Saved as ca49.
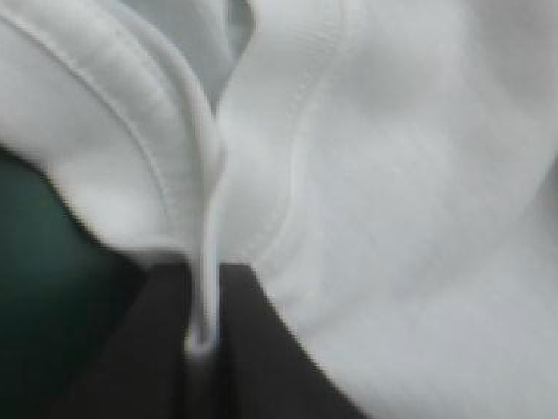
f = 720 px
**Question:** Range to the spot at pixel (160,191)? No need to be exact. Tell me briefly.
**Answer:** The depth is 12 centimetres.

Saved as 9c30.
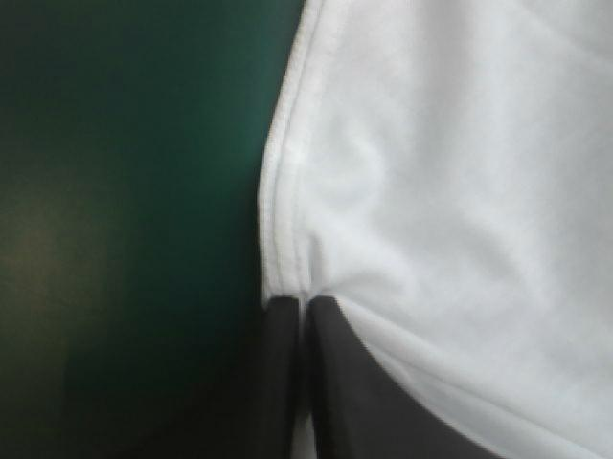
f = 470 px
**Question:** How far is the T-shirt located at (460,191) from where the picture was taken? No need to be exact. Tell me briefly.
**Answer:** 14 centimetres, roughly.

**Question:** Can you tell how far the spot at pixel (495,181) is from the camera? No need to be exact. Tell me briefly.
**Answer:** Roughly 14 centimetres from the viewpoint.

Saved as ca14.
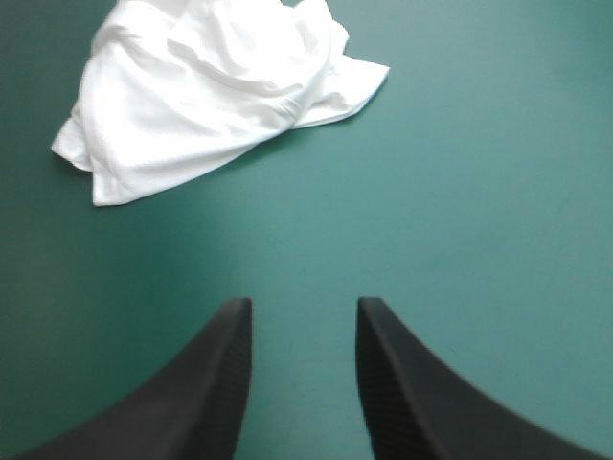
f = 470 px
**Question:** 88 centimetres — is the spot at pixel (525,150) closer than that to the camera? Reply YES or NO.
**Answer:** YES

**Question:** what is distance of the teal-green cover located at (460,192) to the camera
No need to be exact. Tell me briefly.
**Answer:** That's 40 centimetres.

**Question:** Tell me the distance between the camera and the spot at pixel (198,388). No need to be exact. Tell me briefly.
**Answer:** About 8 centimetres from the camera.

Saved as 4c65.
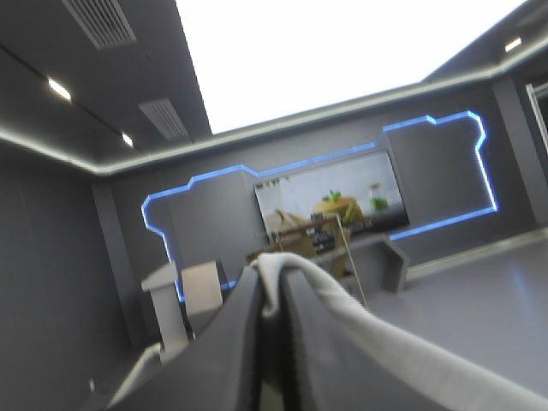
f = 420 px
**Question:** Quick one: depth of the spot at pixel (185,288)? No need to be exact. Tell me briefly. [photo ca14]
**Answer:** About 35 centimetres.

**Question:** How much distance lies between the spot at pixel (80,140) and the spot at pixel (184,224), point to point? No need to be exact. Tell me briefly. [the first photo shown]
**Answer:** ~2 centimetres

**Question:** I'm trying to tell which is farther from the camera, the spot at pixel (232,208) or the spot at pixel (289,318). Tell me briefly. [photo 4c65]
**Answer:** The spot at pixel (232,208) is further away.

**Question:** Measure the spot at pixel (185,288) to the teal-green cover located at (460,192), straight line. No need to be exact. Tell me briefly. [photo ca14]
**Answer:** Roughly 23 centimetres in a straight line.

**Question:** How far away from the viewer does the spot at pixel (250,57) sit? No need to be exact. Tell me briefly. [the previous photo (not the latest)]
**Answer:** It's about 44 centimetres away.

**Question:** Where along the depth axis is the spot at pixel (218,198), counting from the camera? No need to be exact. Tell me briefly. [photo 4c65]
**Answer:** 406 centimetres or so.

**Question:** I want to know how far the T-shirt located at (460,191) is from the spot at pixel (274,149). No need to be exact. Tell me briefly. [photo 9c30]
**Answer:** It comes to 5 centimetres.

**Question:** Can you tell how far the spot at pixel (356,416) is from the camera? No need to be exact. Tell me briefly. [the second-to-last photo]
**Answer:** Roughly 30 centimetres.

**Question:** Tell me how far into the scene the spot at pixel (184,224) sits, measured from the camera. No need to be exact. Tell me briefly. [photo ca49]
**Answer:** 12 centimetres or so.

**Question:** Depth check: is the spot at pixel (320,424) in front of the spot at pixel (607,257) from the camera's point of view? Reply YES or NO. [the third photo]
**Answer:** YES

